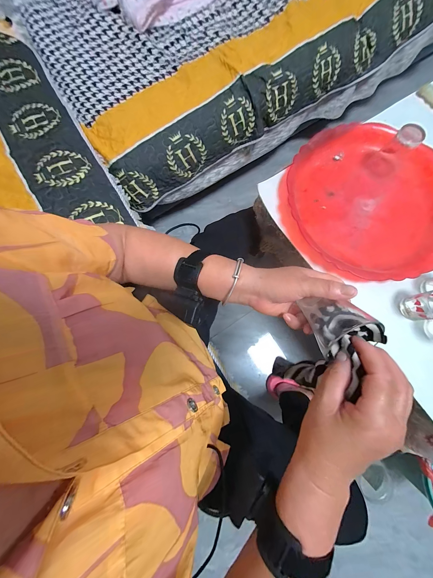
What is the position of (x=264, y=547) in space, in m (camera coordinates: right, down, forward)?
(0.047, 0.240, 0.205)

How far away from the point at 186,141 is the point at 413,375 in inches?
31.39

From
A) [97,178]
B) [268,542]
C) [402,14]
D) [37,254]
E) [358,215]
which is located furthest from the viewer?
[402,14]

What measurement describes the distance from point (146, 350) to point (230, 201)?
3.090 feet

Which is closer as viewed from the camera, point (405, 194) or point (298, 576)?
point (298, 576)

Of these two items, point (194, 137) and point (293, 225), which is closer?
point (293, 225)

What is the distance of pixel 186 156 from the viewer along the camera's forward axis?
662 millimetres

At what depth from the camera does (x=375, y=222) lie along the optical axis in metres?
0.429

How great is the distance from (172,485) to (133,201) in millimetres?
726

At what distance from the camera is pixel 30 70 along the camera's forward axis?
739 mm

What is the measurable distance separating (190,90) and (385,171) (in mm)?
603

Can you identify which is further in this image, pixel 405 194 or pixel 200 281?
pixel 405 194

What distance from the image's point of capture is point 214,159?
0.734m

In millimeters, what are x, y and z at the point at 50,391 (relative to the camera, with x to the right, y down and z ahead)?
(-110, 67, 153)

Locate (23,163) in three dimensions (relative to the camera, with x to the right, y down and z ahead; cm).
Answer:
(-54.7, -36.4, 64.0)

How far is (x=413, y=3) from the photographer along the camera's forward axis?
2.424 ft

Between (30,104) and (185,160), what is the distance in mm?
505

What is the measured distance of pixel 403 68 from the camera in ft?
3.015

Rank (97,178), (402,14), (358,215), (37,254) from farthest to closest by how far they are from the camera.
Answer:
(402,14), (97,178), (358,215), (37,254)

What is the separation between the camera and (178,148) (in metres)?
0.642

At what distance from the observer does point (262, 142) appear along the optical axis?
807mm

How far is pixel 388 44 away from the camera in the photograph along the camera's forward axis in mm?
771

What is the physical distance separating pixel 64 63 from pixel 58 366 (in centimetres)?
105.2
